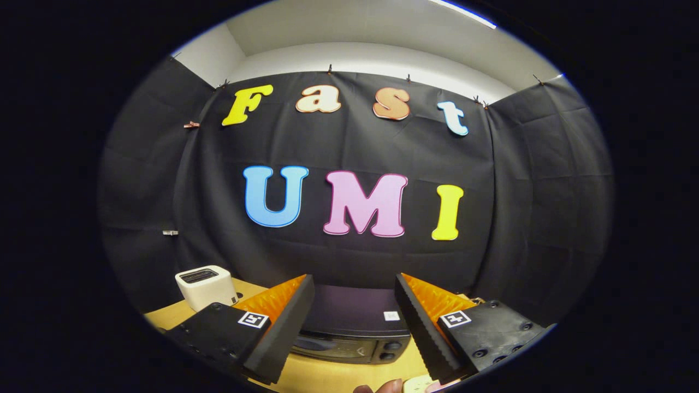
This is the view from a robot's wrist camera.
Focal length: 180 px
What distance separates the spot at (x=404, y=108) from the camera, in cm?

About 81.7 centimeters.

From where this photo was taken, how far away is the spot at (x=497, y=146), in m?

Around 0.807 meters.

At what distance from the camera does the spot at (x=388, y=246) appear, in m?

Roughly 0.767 meters.

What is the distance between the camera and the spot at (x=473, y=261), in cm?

79.3 centimeters or so.

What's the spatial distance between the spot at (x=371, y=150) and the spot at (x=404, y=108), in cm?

roughly 36.6 centimeters

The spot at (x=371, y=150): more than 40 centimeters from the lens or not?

yes

